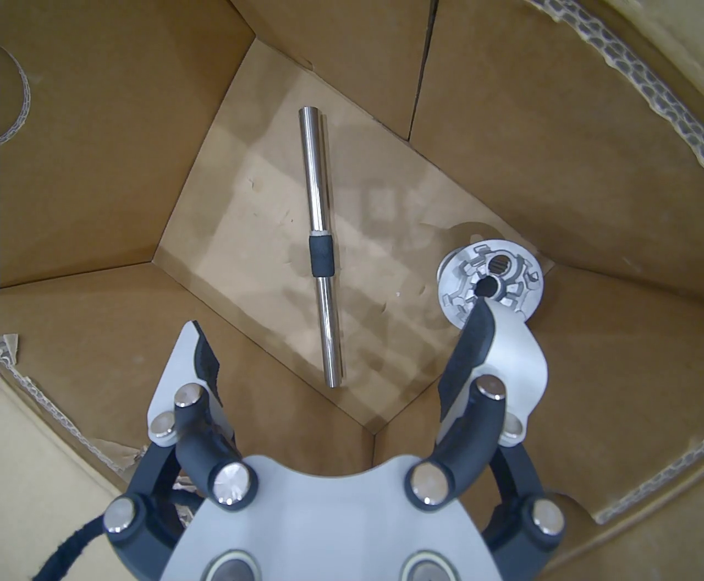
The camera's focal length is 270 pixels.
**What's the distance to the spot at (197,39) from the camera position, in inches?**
Roughly 5.9 in.

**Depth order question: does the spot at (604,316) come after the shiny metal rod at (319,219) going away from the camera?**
No.

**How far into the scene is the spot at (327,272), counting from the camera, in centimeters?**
Estimated at 21.1 cm.

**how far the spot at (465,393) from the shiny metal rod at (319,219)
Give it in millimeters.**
Approximately 163 mm.

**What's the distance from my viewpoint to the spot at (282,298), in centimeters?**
Depth: 24.1 cm.

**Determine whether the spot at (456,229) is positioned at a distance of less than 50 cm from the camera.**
Yes.

